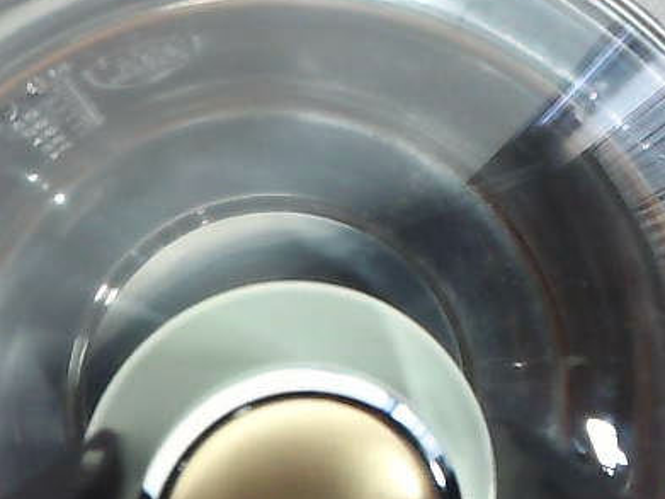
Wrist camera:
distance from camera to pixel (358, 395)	4.2 in
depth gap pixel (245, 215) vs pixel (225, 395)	5.9 in
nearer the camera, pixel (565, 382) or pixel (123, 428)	pixel (123, 428)
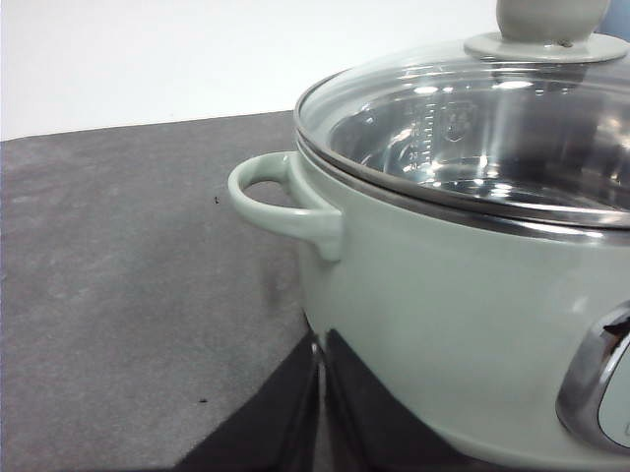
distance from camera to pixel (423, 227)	6.0 in
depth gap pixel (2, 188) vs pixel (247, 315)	8.0 in
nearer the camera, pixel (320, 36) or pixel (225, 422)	pixel (225, 422)
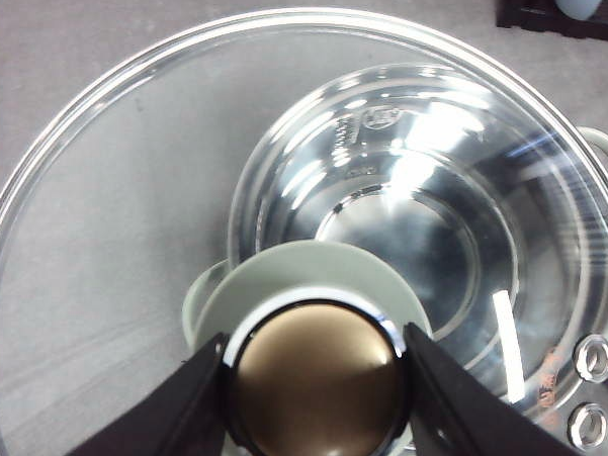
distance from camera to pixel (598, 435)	6.3 in
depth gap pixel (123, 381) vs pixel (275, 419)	12.4 in
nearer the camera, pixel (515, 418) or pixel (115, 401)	pixel (515, 418)
